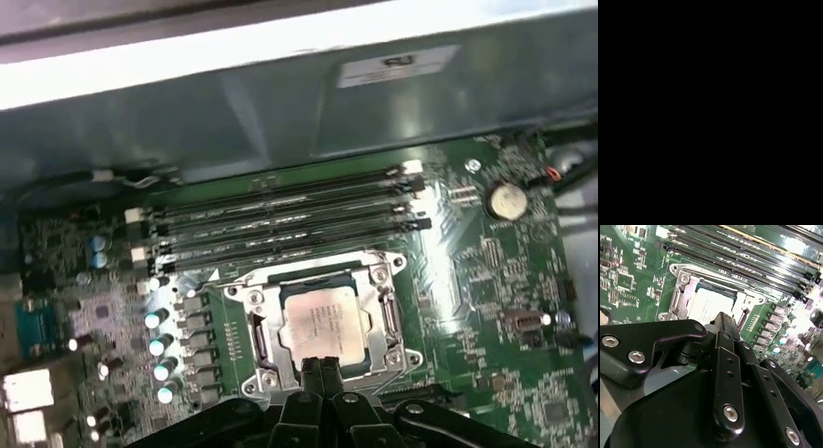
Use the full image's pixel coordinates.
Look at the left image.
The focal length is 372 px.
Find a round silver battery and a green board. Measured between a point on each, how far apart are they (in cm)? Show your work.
Round silver battery: pixel (507, 198), depth ~ 20.5 cm
Green board: pixel (486, 281), depth ~ 21.1 cm
Difference in the image plane ~ 4.8 cm
Depth difference = 21.1 - 20.5 = 0.6 cm
Distance = sqrt(difference in the image plane**2 + depth difference**2) = sqrt(4.8**2 + 0.6**2) = 4.8 cm
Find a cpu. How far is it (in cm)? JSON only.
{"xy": [319, 322], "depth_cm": 20.1}
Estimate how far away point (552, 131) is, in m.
0.23
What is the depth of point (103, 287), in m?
0.21
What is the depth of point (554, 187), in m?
0.22
